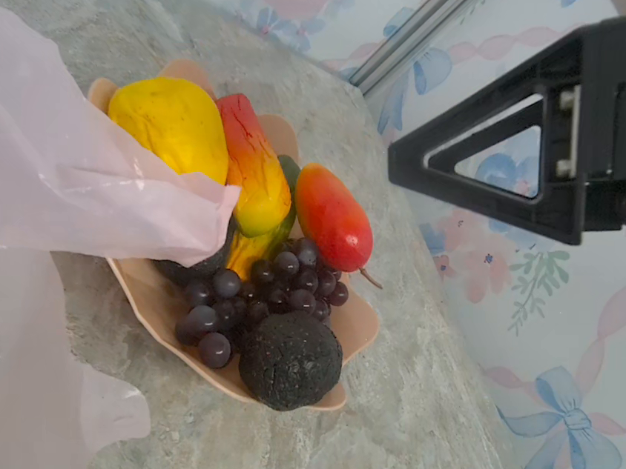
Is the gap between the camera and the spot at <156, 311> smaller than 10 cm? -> No.
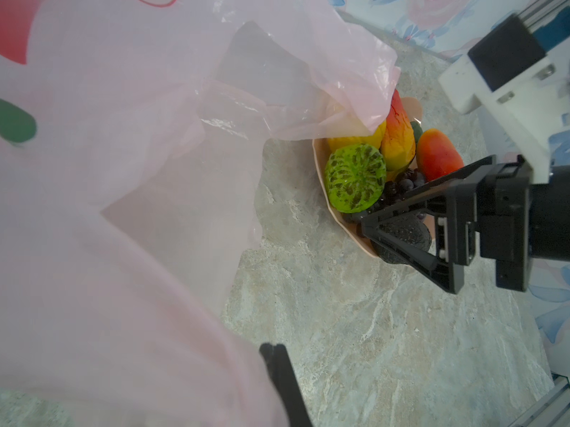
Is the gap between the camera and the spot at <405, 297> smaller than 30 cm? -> No.
